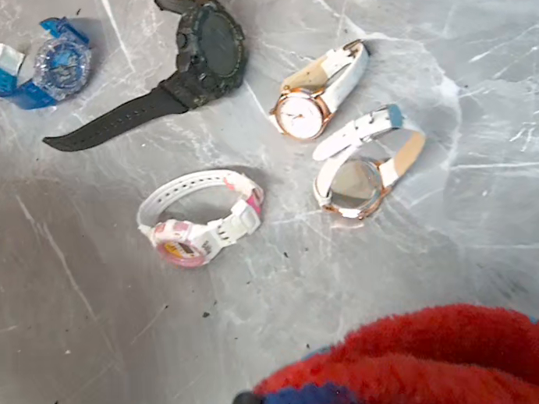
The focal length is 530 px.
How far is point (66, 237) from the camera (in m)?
0.34
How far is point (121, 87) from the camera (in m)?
0.38
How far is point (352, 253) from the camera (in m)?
0.27
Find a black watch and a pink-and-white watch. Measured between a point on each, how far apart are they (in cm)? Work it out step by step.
Black watch: pixel (208, 35), depth ≈ 31.5 cm
Pink-and-white watch: pixel (187, 243), depth ≈ 27.1 cm
Difference in the image plane ≈ 10.8 cm
Depth difference = 31.5 - 27.1 = 4.4 cm
Total distance = sqrt(difference in the image plane^2 + depth difference^2) = sqrt(10.8^2 + 4.4^2) = 11.7 cm
